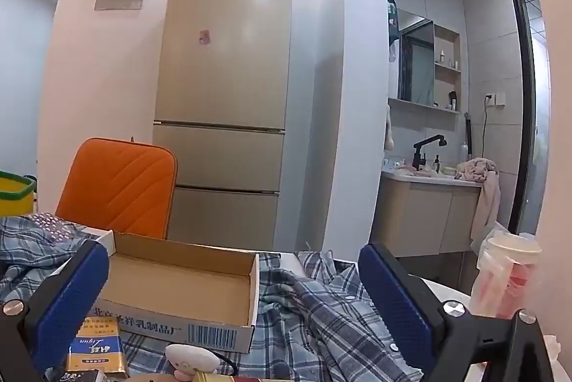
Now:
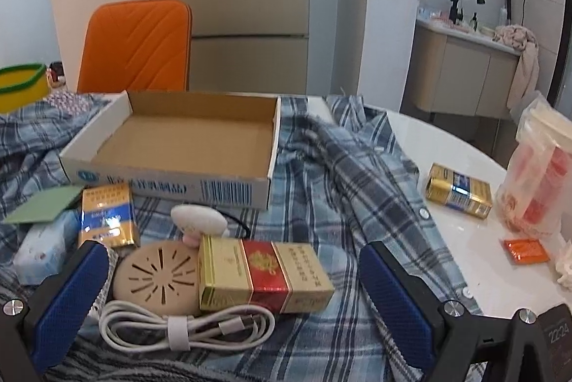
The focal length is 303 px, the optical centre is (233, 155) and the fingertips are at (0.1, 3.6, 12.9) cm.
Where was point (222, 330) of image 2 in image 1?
out of view
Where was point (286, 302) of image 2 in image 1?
out of view
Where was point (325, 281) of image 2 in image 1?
out of view
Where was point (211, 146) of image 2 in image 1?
[192, 294]
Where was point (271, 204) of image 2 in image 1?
[252, 348]
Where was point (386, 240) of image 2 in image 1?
[361, 371]
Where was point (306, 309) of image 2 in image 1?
out of view
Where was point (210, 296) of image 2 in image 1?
out of view
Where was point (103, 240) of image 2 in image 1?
[93, 365]
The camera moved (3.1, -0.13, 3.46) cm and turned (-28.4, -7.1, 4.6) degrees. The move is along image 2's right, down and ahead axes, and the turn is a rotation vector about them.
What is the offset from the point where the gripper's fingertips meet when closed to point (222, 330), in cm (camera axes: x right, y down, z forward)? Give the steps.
Match in image 1: out of view, so can't triangulate
Estimated depth ≈ 16.8 cm
Right of the camera ≈ -0.7 cm
Down from the camera ≈ 11.0 cm
Offset = (right, down, depth) − fingertips = (-0.7, 11.0, 16.8) − (0.1, 3.6, 12.9) = (-0.8, 7.4, 3.9) cm
Between the fingers? no
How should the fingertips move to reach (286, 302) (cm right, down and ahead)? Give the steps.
Match in image 1: out of view, so can't triangulate
Estimated depth ≈ 18.0 cm
Right of the camera ≈ 3.5 cm
Down from the camera ≈ 9.6 cm
Offset = (right, down, depth) − fingertips = (3.5, 9.6, 18.0) − (0.1, 3.6, 12.9) = (3.4, 6.0, 5.1) cm
Between the fingers? no
